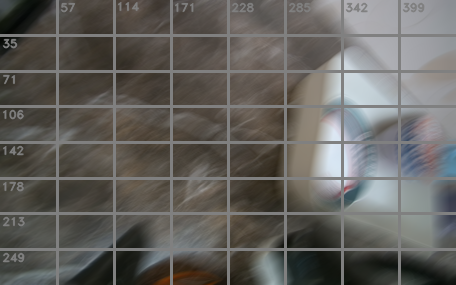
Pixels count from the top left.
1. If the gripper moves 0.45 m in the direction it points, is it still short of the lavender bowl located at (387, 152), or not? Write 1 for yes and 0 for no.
0
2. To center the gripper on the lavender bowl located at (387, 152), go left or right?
Right, I think.
